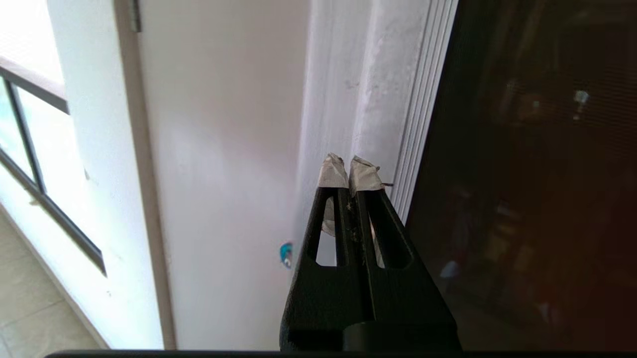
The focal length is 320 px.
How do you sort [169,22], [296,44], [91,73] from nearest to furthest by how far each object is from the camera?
[296,44] < [169,22] < [91,73]

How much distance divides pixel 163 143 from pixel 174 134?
6.1 cm

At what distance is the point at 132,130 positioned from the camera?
74.9 cm

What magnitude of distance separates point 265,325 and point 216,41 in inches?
21.49

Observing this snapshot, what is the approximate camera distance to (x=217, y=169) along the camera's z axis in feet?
2.02

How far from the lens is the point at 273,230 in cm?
56.1

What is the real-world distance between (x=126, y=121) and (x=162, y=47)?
224 millimetres

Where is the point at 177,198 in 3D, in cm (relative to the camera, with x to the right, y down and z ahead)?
(-33.1, 4.2, 74.0)

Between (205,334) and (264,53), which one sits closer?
(264,53)

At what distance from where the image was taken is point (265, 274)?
0.61 m

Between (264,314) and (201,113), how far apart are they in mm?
417

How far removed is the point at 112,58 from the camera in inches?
28.12

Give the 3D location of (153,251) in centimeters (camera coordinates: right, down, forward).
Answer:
(-45.4, 19.6, 86.5)

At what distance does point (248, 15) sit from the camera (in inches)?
18.32

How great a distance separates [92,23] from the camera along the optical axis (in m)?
0.73

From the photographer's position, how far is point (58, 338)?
67.94 inches

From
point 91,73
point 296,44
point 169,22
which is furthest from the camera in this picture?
point 91,73

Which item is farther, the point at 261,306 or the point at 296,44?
the point at 261,306

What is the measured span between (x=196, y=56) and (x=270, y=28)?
0.631 feet

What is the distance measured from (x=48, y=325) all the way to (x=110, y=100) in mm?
1773

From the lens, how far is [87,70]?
32.22 inches

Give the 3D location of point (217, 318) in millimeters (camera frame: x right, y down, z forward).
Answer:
(-251, 339, 778)

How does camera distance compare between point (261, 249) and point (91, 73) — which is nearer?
point (261, 249)
